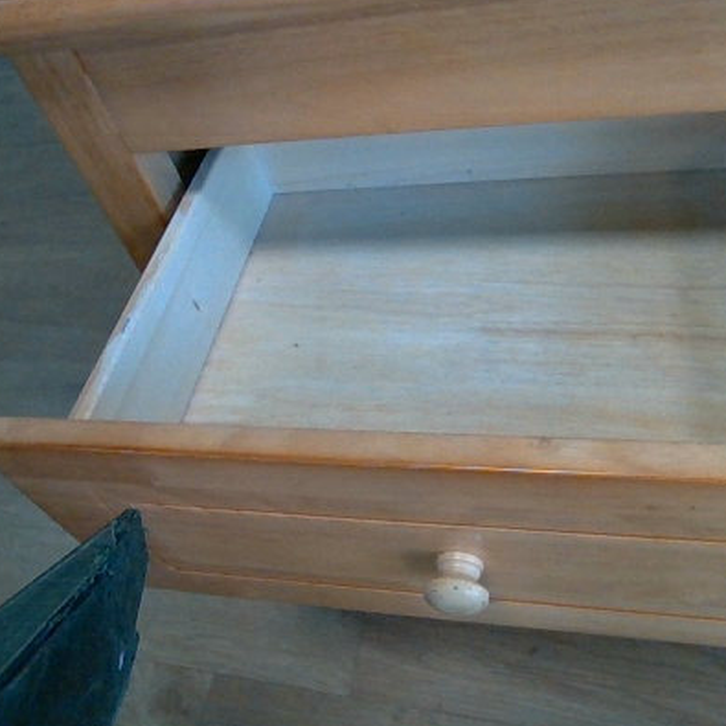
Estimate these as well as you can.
the drawer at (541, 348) side relative to gripper (left/right): right
Camera frame vertical offset sign from the tool axis for the round pale knob: down
gripper lateral delta to the round pale knob: right: 0.9 inches
